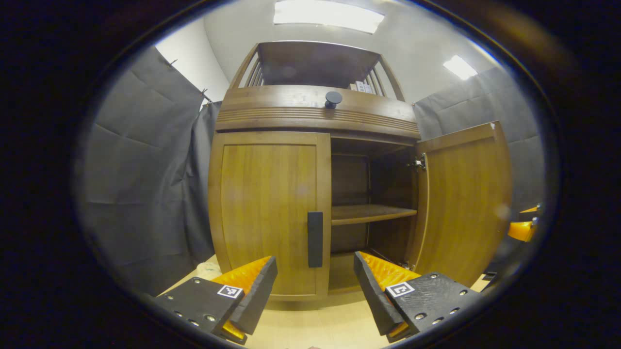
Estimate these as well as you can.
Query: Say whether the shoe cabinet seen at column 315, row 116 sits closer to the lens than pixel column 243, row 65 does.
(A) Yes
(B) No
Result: A
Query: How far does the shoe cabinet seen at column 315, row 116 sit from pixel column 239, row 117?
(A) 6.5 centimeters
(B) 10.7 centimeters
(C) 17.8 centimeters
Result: C
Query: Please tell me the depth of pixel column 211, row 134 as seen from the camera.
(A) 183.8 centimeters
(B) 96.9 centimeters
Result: B
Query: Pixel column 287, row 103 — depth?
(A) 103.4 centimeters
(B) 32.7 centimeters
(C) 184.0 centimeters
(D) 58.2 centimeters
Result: B
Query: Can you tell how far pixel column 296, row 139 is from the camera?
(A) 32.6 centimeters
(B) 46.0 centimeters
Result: A
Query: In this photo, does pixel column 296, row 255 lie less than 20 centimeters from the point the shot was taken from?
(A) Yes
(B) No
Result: B
